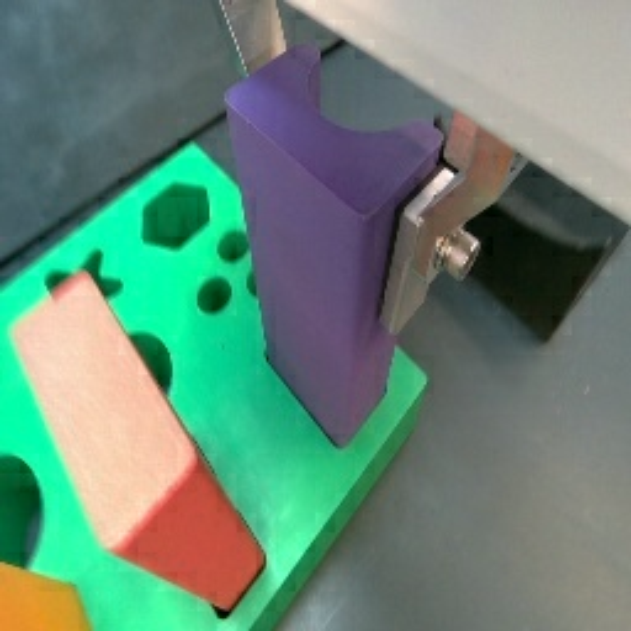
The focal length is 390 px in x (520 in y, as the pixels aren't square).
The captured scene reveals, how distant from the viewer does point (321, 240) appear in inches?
4.63

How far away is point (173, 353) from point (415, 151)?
0.168 m

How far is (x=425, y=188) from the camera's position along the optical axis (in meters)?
0.109

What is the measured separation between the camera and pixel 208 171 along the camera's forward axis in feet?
0.965

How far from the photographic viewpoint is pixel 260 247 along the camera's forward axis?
154 mm

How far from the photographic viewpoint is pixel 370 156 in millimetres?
108

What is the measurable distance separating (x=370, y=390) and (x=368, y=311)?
5.7 centimetres

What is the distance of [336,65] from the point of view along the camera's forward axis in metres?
0.434

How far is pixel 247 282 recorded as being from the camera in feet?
0.811

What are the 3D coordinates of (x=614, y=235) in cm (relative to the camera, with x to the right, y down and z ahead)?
(22.8, -4.6, 28.4)

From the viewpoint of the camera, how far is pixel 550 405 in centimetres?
25.0

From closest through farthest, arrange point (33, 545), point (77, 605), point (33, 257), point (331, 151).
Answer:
1. point (331, 151)
2. point (77, 605)
3. point (33, 545)
4. point (33, 257)

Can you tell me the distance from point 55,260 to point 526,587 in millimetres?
330

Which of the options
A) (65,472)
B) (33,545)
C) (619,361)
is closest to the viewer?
(65,472)

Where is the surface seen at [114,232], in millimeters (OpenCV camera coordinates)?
(-137, -45, 272)

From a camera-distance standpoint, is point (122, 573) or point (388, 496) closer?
point (122, 573)

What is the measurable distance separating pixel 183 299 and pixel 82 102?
20.9 centimetres

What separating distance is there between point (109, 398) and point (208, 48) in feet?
1.184

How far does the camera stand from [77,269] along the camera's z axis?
0.261 metres

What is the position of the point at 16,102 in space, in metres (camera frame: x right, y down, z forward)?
(-0.246, -0.136, 0.322)

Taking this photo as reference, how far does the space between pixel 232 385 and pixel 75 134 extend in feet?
0.848

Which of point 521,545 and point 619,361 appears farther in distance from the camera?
point 619,361
